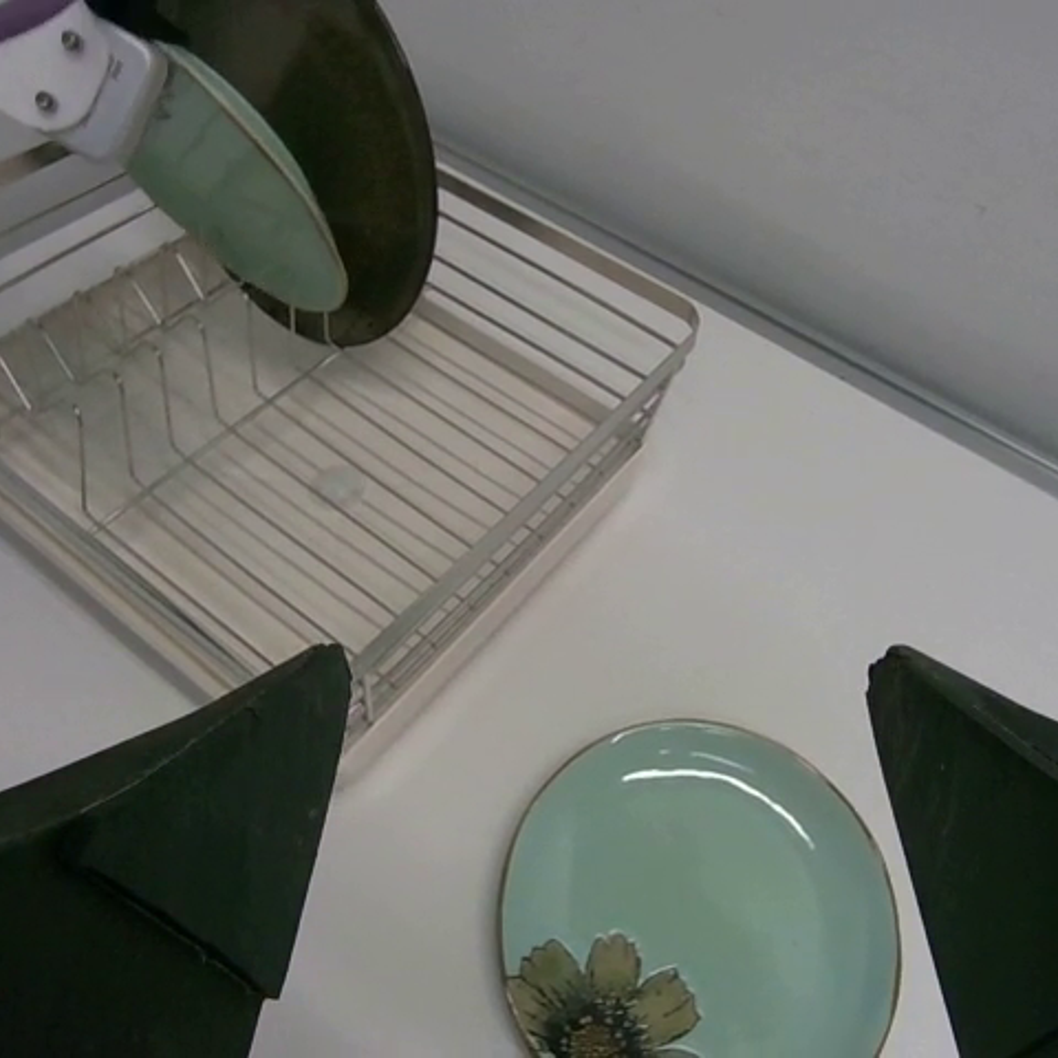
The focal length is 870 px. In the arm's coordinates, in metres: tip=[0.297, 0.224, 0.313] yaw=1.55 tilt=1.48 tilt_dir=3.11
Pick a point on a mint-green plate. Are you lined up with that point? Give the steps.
Mint-green plate: at (699, 904)
Going straight down, the gripper lands at: (564, 979)
Error right in the image ~ 0.067 m
Error up in the image ~ 0.035 m
Image right, in the arm's axes = (cos(yaw), sin(yaw)) = (cos(1.55), sin(1.55)) = (0.021, 1.000)
Image up, in the arm's axes = (-sin(yaw), cos(yaw)) = (-1.000, 0.021)
Move = error right * image right + error up * image up = 0.067 * (0.021, 1.000) + 0.035 * (-1.000, 0.021) = (-0.034, 0.068) m
Target = tip + move = (0.297, 0.224) + (-0.034, 0.068) = (0.263, 0.292) m
Distance to move = sqrt((-0.034)**2 + 0.068**2) = 0.076 m
Lined up (within 0.02 m)? 0.076 >= 0.02, so no
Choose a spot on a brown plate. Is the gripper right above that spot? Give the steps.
Brown plate: at (316, 65)
Going straight down, the gripper lands at: (564, 979)
Error right in the image ~ -0.140 m
Error up in the image ~ 0.373 m
Image right, in the arm's axes = (cos(yaw), sin(yaw)) = (cos(1.55), sin(1.55)) = (0.021, 1.000)
Image up, in the arm's axes = (-sin(yaw), cos(yaw)) = (-1.000, 0.021)
Move = error right * image right + error up * image up = -0.140 * (0.021, 1.000) + 0.373 * (-1.000, 0.021) = (-0.376, -0.132) m
Target = tip + move = (0.297, 0.224) + (-0.376, -0.132) = (-0.079, 0.092) m
Distance to move = sqrt((-0.376)**2 + (-0.132)**2) = 0.398 m
Lined up (within 0.02 m)? 0.398 >= 0.02, so no
